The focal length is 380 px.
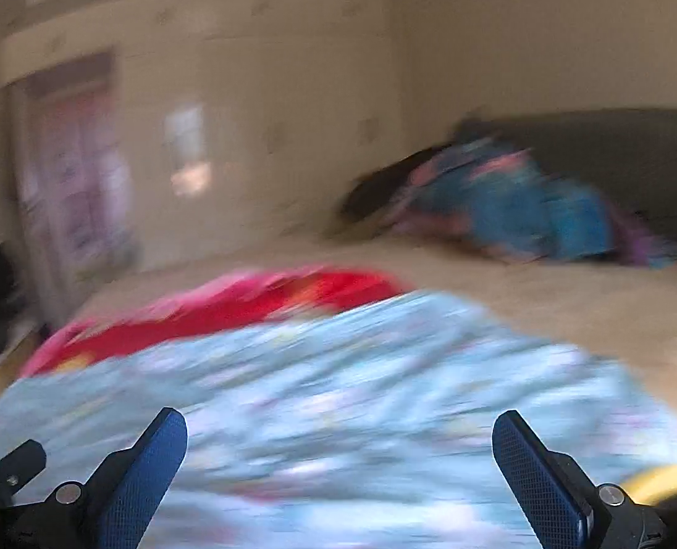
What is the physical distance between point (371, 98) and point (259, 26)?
1147 millimetres

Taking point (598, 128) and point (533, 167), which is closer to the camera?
point (533, 167)

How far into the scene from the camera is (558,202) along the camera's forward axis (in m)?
1.114

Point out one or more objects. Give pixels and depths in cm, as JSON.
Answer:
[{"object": "bed", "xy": [559, 300], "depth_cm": 74.4}]

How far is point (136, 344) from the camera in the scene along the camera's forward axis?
643 millimetres

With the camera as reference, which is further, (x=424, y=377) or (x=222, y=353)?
(x=222, y=353)

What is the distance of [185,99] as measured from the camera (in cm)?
248.1

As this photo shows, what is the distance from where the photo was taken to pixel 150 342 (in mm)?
649

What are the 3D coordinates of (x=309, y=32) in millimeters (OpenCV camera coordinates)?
(-239, -2045, 2708)

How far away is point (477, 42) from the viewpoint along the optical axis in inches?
87.64

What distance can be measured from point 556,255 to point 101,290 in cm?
170.6

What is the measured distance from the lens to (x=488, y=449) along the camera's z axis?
0.318m

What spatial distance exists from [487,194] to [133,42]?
2.794m

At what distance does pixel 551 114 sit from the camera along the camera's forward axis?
169.5 cm

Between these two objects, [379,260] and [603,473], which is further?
[379,260]

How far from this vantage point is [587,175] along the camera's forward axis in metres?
1.502

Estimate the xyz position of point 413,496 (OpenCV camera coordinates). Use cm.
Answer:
(6.5, 18.8, 27.9)

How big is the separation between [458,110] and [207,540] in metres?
3.003
